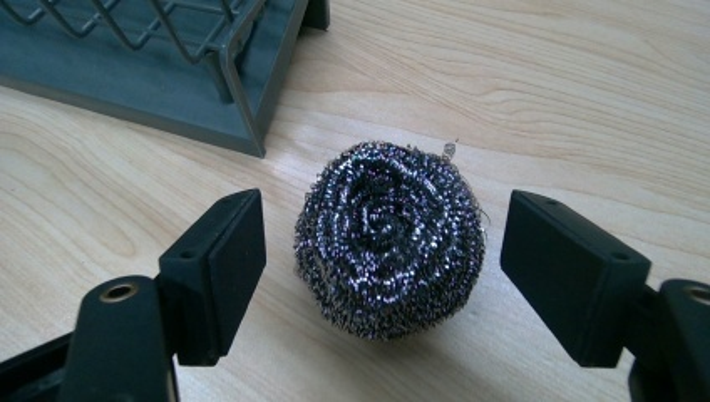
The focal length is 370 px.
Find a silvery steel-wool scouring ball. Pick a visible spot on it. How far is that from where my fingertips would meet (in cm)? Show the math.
Where the fingertips would meet: pixel (383, 222), depth ≈ 11.2 cm
Silvery steel-wool scouring ball: pixel (391, 231), depth ≈ 10.6 cm
Forward = object depth − fingertip depth = 10.6 − 11.2 = -0.6 cm
Right of the fingertips ≈ 0.2 cm
Down from the fingertips ≈ 0.3 cm
Total distance = √(forward² + right² + down²) = √((-0.6)² + 0.2² + 0.3²) = 0.7 cm
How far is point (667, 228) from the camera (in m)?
0.151
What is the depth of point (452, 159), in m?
0.169
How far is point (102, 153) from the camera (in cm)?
17.5
